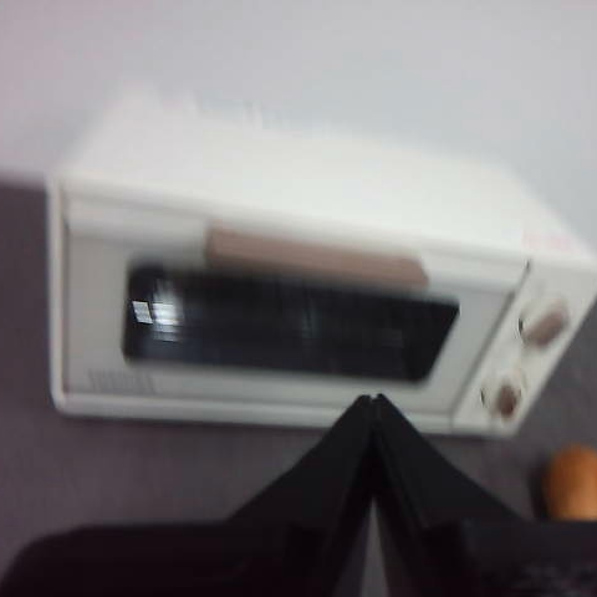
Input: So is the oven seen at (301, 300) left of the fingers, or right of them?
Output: Left.
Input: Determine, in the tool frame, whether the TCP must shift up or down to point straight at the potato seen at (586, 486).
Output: Down.
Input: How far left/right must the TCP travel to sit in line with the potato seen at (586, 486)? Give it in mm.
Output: Right 160mm.
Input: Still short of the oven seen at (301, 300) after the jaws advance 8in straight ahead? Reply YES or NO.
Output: YES.
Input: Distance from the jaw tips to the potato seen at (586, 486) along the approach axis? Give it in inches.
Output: About 9.6in.
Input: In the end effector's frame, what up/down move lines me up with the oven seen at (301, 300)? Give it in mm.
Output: Down 63mm.
